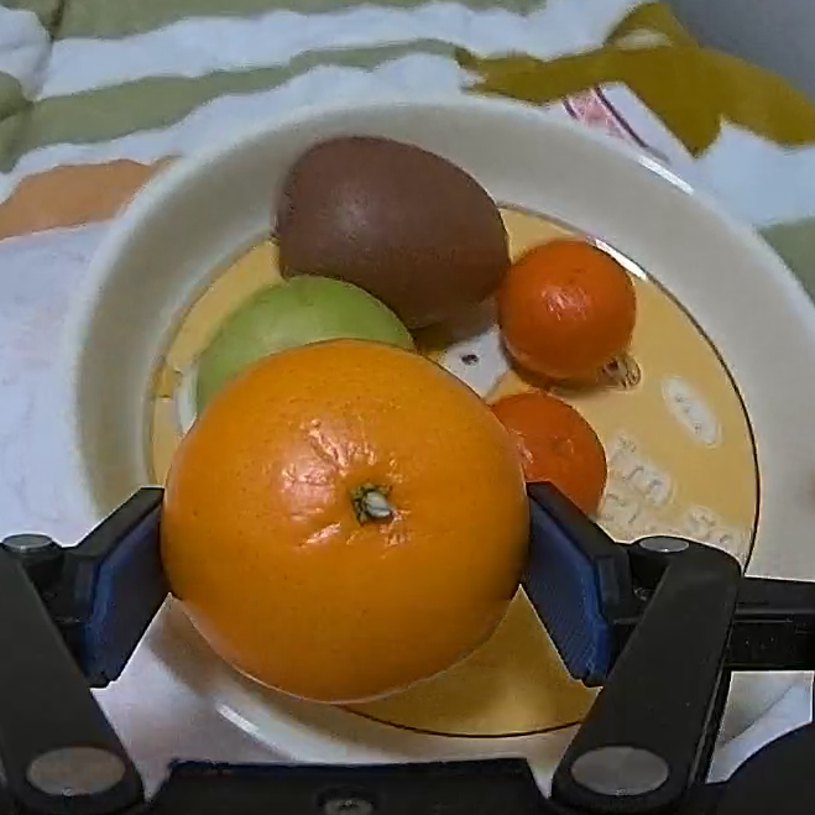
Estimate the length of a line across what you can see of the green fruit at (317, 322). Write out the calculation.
Physical size ≈ 4.1 cm
Edge pixels: (200, 357), (381, 304)
Size in pixels = √((381 − 200)² + (357 − 304)²) = 189 px
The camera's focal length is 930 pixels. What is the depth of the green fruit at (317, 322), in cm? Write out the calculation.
Depth = focal length × physical size / size in pixels = 930 × 4.1 / 189 = 20.2 cm
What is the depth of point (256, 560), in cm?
12.0
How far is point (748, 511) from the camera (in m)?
0.224
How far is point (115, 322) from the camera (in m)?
0.221
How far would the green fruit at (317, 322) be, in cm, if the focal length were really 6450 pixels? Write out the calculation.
Depth = focal length × physical size / size in pixels = 6450 × 4.1 / 189 = 139.9 cm
